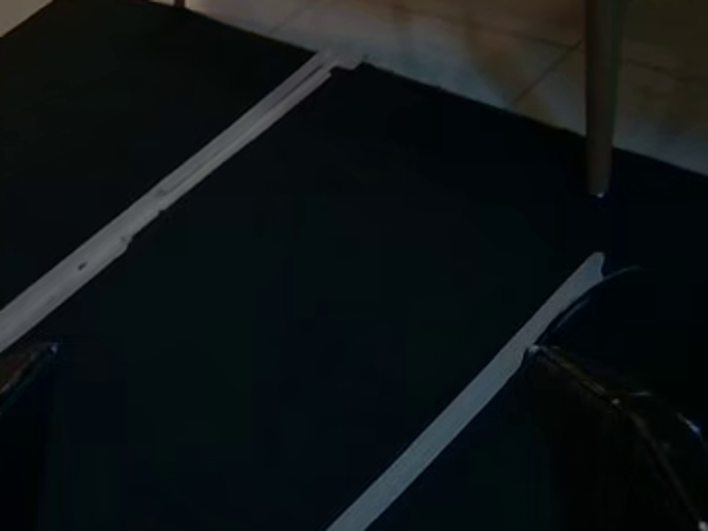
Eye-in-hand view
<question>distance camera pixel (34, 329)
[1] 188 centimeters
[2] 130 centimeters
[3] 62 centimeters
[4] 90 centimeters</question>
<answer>[4] 90 centimeters</answer>
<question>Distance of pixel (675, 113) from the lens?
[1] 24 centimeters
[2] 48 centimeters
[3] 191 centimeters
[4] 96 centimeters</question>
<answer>[4] 96 centimeters</answer>
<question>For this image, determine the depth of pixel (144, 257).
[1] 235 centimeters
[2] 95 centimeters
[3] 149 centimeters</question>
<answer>[2] 95 centimeters</answer>
